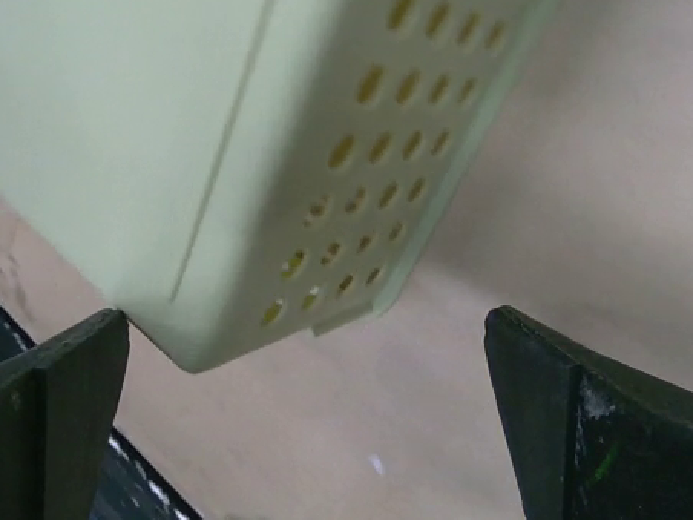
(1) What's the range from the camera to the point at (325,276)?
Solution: About 15.2 cm from the camera.
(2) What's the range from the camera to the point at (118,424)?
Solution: About 30.1 cm from the camera.
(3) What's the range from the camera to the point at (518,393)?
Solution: About 12.9 cm from the camera.
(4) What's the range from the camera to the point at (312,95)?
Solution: About 10.7 cm from the camera.
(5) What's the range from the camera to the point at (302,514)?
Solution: About 24.3 cm from the camera.
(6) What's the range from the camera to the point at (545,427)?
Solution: About 11.5 cm from the camera.
